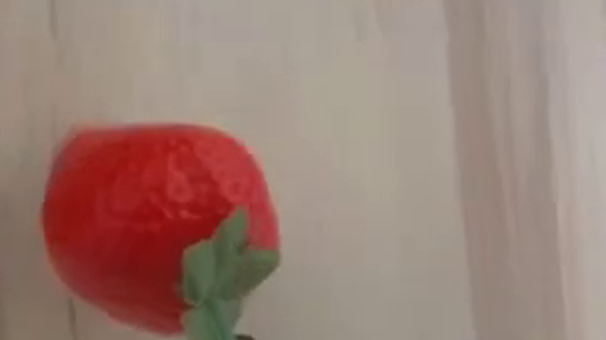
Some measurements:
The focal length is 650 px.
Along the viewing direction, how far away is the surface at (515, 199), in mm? Around 177 mm.
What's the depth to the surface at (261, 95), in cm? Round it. Around 15 cm.
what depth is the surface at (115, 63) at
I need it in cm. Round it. Around 14 cm.
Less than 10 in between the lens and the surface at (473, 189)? Yes.
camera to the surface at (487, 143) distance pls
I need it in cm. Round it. Around 18 cm.
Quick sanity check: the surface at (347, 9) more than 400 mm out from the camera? No.
